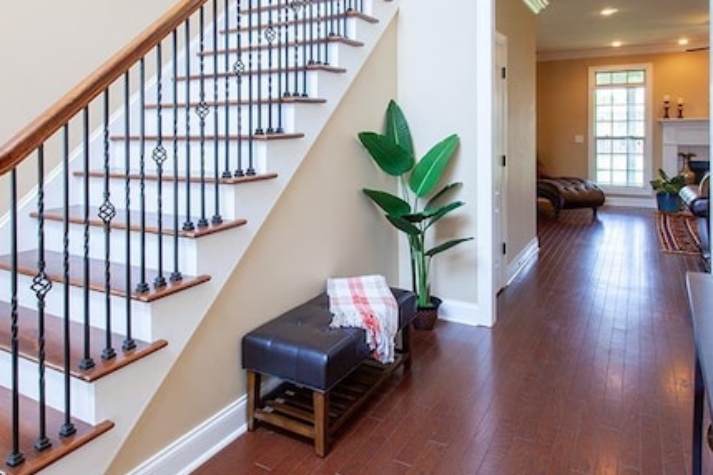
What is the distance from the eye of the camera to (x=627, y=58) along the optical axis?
33.1 ft

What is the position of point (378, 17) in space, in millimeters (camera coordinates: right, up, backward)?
(142, 1525, -3721)

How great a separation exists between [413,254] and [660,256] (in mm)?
3625

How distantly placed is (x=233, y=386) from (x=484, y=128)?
2.43 meters

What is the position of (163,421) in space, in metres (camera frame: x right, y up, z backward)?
(-0.77, -0.73, -2.14)

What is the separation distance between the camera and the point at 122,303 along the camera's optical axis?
2.10 meters

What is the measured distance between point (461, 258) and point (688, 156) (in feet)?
24.9

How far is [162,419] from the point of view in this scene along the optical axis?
2.13 metres

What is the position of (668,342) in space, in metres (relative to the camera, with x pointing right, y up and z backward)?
(2.00, -0.67, -3.70)

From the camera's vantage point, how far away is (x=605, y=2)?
6.57 meters

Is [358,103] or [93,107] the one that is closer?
[93,107]

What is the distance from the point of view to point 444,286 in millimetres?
4171

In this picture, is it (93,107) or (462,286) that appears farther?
(462,286)

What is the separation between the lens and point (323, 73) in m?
3.11

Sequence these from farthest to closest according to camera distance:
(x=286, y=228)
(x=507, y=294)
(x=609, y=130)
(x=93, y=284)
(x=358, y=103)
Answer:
(x=609, y=130), (x=507, y=294), (x=358, y=103), (x=286, y=228), (x=93, y=284)

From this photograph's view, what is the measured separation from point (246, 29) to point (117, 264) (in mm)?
2011

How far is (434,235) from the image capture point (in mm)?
4157

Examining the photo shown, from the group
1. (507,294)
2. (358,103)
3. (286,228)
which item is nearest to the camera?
(286,228)

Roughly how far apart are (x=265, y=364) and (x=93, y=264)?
0.91 m

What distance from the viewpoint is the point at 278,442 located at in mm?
2496

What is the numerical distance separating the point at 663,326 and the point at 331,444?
2.74 metres

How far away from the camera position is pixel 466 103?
3.87 m

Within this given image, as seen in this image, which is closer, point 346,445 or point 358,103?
point 346,445
